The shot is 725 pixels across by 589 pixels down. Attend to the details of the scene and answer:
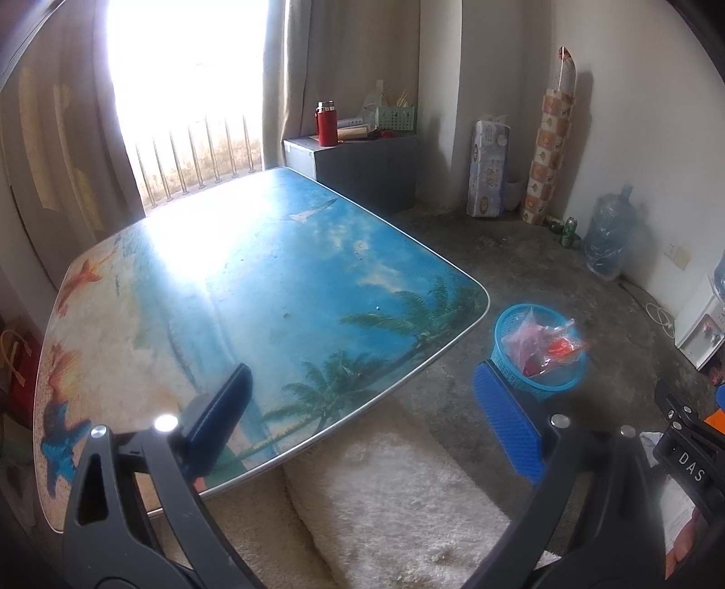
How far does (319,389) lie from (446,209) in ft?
4.709

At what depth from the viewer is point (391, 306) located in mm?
279

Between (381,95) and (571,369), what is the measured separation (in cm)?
133.9

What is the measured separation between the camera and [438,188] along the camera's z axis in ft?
4.664

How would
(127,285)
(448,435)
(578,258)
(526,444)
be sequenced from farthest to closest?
(578,258) > (448,435) > (127,285) > (526,444)

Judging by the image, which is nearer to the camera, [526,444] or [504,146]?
[526,444]

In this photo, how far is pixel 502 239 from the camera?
1.269 m

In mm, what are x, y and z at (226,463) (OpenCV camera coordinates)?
(-102, 127, 158)

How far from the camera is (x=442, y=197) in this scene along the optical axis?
1.429m

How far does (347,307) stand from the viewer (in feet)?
0.911

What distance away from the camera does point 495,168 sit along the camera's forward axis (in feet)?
4.062

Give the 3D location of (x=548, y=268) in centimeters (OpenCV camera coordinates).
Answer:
(86.3, -10.0, 110.9)

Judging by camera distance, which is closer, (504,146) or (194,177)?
(504,146)

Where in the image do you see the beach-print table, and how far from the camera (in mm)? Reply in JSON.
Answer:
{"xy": [272, 295], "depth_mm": 290}

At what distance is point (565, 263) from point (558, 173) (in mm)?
589

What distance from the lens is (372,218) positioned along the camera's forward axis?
16.04 inches

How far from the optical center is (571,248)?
1241 millimetres

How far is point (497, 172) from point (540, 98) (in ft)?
2.123
